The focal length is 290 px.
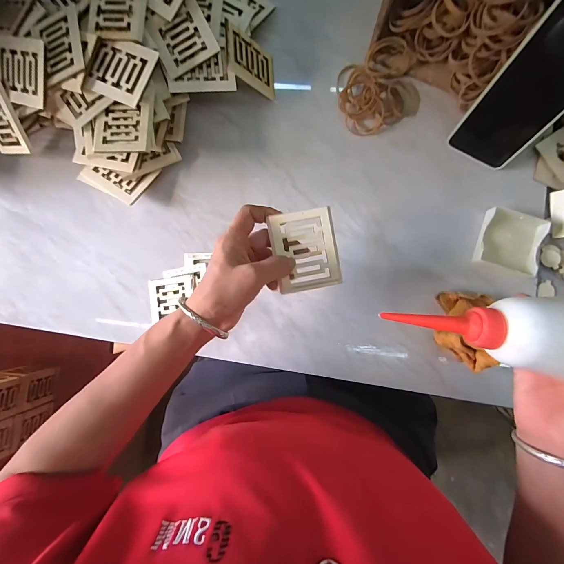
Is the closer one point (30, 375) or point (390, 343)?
point (390, 343)

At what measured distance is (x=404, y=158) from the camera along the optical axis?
0.396 m

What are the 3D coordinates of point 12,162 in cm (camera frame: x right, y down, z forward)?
(-37.9, -16.8, 40.9)

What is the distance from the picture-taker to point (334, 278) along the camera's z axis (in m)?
0.304

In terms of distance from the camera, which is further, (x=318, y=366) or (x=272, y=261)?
(x=318, y=366)

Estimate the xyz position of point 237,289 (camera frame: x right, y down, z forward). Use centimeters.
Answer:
(-3.8, 0.6, 25.0)

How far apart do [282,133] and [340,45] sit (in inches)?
5.72

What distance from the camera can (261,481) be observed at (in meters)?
0.211

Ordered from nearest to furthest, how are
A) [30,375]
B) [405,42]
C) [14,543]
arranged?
[14,543]
[405,42]
[30,375]

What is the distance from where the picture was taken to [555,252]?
0.381 meters

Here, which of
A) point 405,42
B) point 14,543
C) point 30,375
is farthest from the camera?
point 30,375

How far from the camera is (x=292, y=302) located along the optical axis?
388mm

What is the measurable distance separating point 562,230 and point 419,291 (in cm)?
20.4

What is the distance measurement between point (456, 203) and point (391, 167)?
0.098 meters

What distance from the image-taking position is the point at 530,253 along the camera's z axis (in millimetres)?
375

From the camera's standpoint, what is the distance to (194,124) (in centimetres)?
40.3

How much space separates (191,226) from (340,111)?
260 millimetres

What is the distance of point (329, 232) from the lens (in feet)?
0.979

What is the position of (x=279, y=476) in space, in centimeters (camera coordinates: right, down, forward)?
(-0.2, 14.4, 21.7)

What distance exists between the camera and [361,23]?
0.402 metres

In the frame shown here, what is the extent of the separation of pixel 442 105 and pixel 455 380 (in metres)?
0.367

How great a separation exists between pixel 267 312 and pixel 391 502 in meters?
0.235

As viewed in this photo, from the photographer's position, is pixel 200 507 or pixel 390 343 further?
pixel 390 343
